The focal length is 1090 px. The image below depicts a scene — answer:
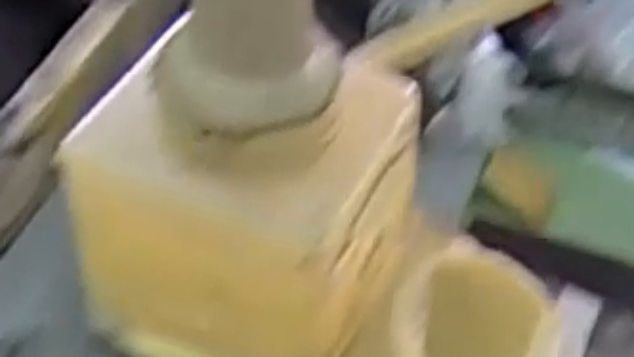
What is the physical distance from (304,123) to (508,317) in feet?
0.45

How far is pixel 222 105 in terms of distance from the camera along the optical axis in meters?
0.39

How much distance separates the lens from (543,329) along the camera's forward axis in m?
0.47

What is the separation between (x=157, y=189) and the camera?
413mm

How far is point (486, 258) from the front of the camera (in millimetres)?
490

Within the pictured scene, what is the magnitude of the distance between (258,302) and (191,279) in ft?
0.10

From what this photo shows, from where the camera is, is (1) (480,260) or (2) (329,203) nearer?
(2) (329,203)

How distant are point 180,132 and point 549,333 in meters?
0.19

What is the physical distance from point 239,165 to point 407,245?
0.11 metres

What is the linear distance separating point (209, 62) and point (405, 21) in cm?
20.6

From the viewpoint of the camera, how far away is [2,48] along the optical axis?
4.860 ft

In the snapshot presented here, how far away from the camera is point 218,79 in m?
0.39

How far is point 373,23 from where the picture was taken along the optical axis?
22.42 inches

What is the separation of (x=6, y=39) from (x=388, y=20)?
1.02m

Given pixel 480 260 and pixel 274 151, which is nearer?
pixel 274 151

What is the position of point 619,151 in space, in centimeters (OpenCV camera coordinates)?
(17.3, -1.5, 61.1)

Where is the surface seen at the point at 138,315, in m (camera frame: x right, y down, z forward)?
(-0.075, 0.058, 0.472)

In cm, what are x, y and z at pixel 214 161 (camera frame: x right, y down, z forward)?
(-3.7, -0.6, 39.9)

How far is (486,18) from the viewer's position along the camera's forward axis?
1.918 ft

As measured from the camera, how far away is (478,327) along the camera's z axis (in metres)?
0.46
